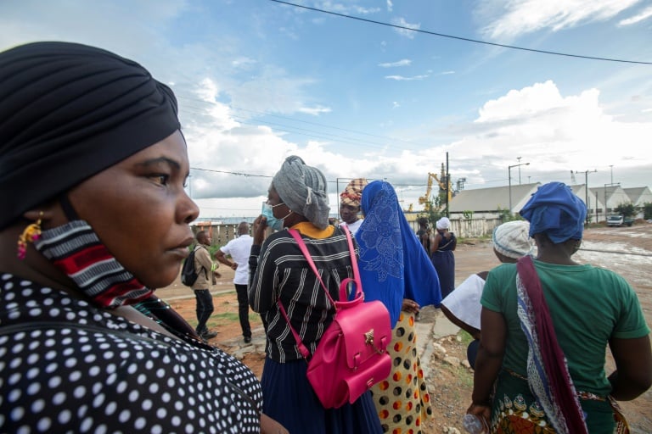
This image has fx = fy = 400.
The green t-shirt is how far from the camera?
A) 0.7 metres B) 1.2 metres C) 2.0 metres
B
Estimate the distance from the camera to the blue headwrap at (393, 253).
A) 1.8 metres B) 3.1 metres
A
Of the spot at pixel (93, 105) and the spot at pixel (344, 349), which is a longer way from the camera?
A) the spot at pixel (93, 105) B) the spot at pixel (344, 349)
B
